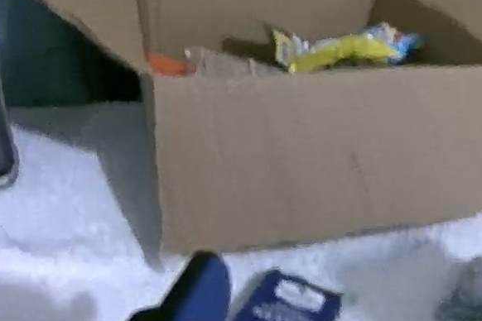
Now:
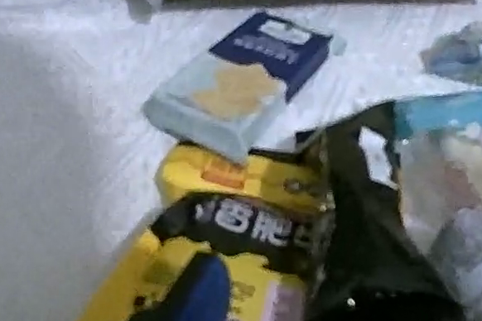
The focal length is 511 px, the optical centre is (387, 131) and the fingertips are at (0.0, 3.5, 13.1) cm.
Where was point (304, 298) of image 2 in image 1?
out of view
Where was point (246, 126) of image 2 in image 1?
out of view
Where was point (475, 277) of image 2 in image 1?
out of view
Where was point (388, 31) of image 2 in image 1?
[395, 270]
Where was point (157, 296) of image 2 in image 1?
out of view
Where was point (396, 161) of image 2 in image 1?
out of view
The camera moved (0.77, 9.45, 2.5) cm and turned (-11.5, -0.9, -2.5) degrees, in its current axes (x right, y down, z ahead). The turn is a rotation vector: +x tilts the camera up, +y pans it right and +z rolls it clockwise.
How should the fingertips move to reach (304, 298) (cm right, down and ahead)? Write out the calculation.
In image 1: out of view, so can't triangulate
Depth by eye: about 16.3 cm
Right of the camera: about -2.8 cm
Down from the camera: about 5.6 cm
From the fingertips = (right, down, depth) - fingertips = (-2.8, 5.6, 16.3) - (0.0, 3.5, 13.1) = (-2.8, 2.1, 3.2) cm
Between the fingers? no
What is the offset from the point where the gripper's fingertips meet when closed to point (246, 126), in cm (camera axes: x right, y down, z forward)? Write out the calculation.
In image 1: out of view, so can't triangulate
Depth by eye: about 22.3 cm
Right of the camera = (x - centre x) * depth / focal length = (246 - 387) * 22.3 / 511 = -6.2 cm
Down from the camera = (y - centre y) * depth / focal length = (126 - 131) * 22.3 / 511 = -0.2 cm
From the fingertips = (right, down, depth) - fingertips = (-6.2, -0.2, 22.3) - (0.0, 3.5, 13.1) = (-6.2, -3.7, 9.2) cm
Between the fingers? no
